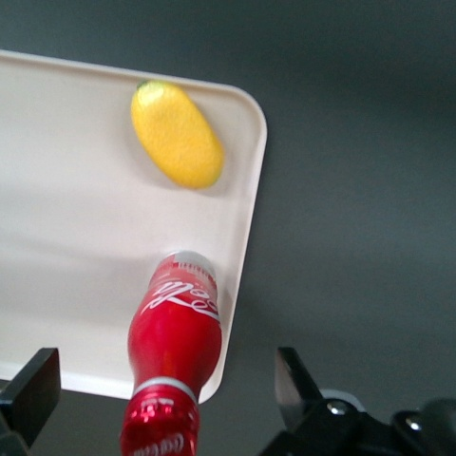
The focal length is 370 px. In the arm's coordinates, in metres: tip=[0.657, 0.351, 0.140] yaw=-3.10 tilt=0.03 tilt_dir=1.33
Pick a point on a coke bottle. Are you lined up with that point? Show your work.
Coke bottle: at (175, 342)
Going straight down, the gripper lands at: (165, 345)
Error right in the image ~ 0.005 m
Error up in the image ~ -0.001 m
Image right, in the arm's axes = (cos(yaw), sin(yaw)) = (cos(-3.10), sin(-3.10)) = (-0.999, -0.042)
Image up, in the arm's axes = (-sin(yaw), cos(yaw)) = (0.042, -0.999)
Move = error right * image right + error up * image up = 0.005 * (-0.999, -0.042) + (-0.001) * (0.042, -0.999) = (-0.005, 0.001) m
Target = tip + move = (0.657, 0.351) + (-0.005, 0.001) = (0.652, 0.352) m
Length of the move = sqrt((-0.005)**2 + 0.001**2) = 0.005 m
Lined up (within 0.02 m)? 0.005 < 0.02, so yes
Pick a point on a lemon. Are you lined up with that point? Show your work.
Lemon: at (177, 134)
Going straight down, the gripper lands at: (165, 345)
Error right in the image ~ 0.004 m
Error up in the image ~ 0.100 m
Image right, in the arm's axes = (cos(yaw), sin(yaw)) = (cos(-3.10), sin(-3.10)) = (-0.999, -0.042)
Image up, in the arm's axes = (-sin(yaw), cos(yaw)) = (0.042, -0.999)
Move = error right * image right + error up * image up = 0.004 * (-0.999, -0.042) + 0.100 * (0.042, -0.999) = (0.000, -0.100) m
Target = tip + move = (0.657, 0.351) + (0.000, -0.100) = (0.657, 0.251) m
Length of the move = sqrt(0.000**2 + (-0.100)**2) = 0.100 m
Lined up (within 0.02 m)? 0.100 >= 0.02, so no
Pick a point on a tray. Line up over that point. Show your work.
Tray: at (21, 210)
Going straight down, the gripper lands at: (165, 345)
Error right in the image ~ -0.126 m
Error up in the image ~ 0.047 m
Image right, in the arm's axes = (cos(yaw), sin(yaw)) = (cos(-3.10), sin(-3.10)) = (-0.999, -0.042)
Image up, in the arm's axes = (-sin(yaw), cos(yaw)) = (0.042, -0.999)
Move = error right * image right + error up * image up = -0.126 * (-0.999, -0.042) + 0.047 * (0.042, -0.999) = (0.128, -0.042) m
Target = tip + move = (0.657, 0.351) + (0.128, -0.042) = (0.785, 0.309) m
Length of the move = sqrt(0.128**2 + (-0.042)**2) = 0.135 m
Already lined up (within 0.02 m)? 0.135 >= 0.02, so no
